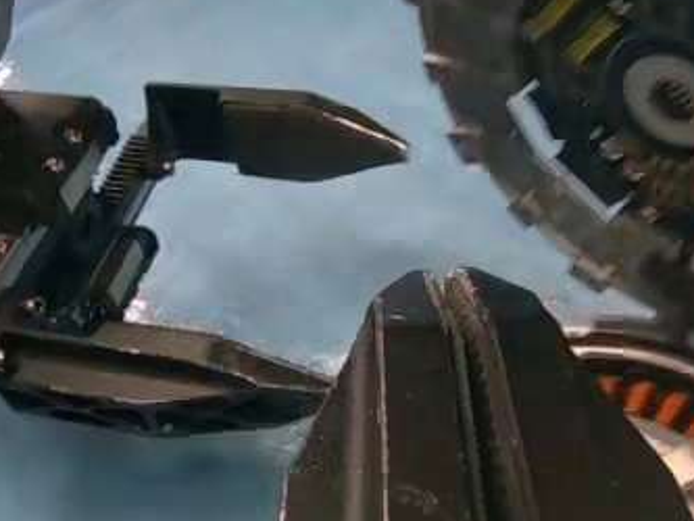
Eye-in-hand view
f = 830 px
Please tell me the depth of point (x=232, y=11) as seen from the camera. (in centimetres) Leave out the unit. 45.2
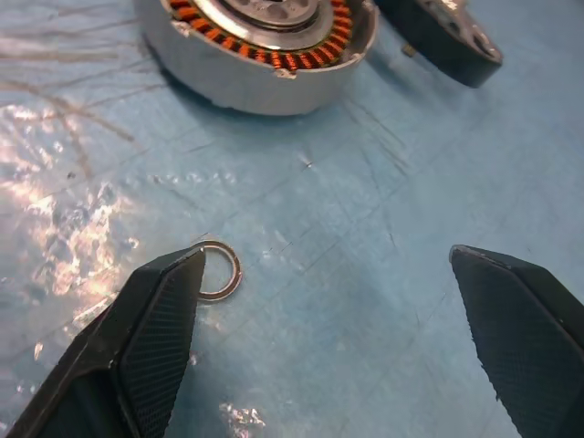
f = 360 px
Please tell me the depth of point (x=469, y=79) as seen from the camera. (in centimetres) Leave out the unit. 17.5
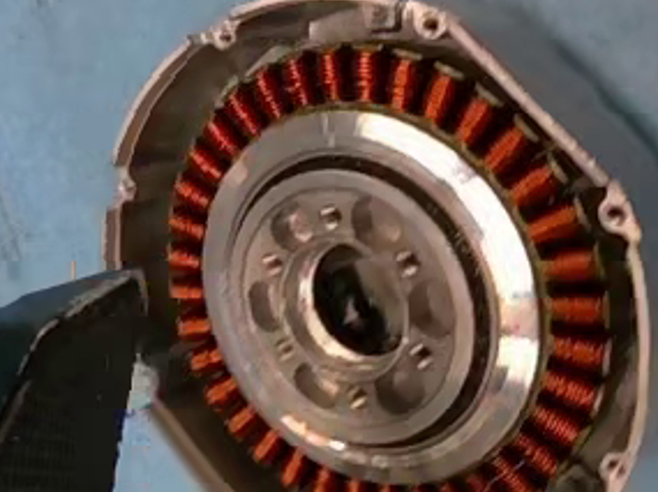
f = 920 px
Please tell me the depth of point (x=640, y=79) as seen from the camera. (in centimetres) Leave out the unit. 13.5
